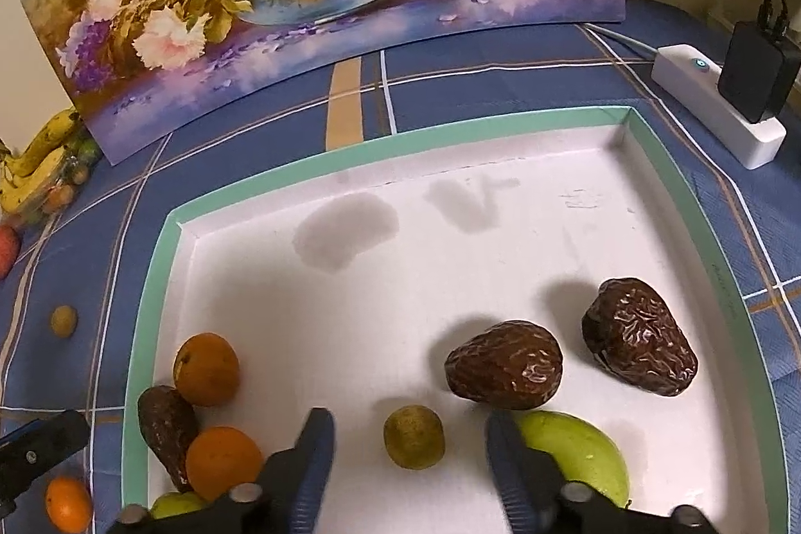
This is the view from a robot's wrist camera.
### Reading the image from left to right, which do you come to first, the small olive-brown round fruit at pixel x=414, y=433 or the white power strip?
the small olive-brown round fruit

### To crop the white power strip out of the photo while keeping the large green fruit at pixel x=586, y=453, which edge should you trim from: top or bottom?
top

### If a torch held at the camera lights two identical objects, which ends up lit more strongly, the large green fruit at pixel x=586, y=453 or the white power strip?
the large green fruit

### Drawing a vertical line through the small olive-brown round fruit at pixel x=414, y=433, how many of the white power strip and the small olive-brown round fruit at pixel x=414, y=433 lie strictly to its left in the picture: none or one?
none

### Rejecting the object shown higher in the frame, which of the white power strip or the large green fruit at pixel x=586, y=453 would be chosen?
the large green fruit

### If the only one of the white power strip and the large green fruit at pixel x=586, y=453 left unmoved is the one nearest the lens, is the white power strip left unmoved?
no

